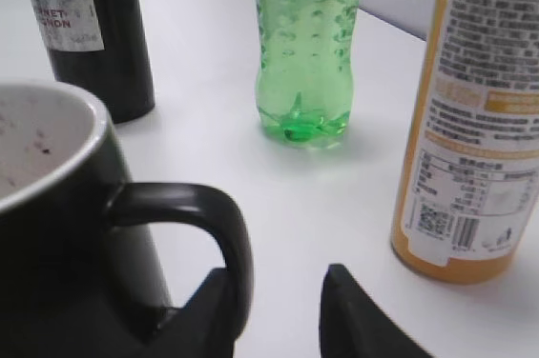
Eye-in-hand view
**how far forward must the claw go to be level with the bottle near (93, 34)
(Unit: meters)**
0.19 meters

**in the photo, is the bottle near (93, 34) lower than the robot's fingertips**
no

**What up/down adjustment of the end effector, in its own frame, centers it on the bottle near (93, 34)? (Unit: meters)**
up by 0.05 meters

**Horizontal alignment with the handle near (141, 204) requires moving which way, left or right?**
left

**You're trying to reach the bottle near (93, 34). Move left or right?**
left

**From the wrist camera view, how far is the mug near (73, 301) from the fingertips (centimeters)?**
5 centimeters

